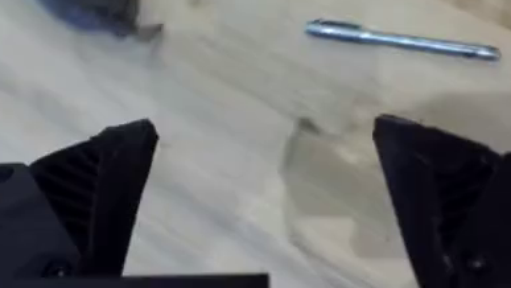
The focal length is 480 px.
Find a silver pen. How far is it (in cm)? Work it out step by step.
Position in the image: (328, 29)
Endpoints: (306, 26), (500, 53)
Size in the image = √((500 - 306)² + (53 - 26)²) = 196 px
True size ≈ 14.2 cm
Depth = focal length · true size / size in the image = 480 · 14.2 / 196 = 34.8 cm
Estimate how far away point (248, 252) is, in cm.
40.3
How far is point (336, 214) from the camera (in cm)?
38.4
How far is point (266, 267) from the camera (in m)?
0.399
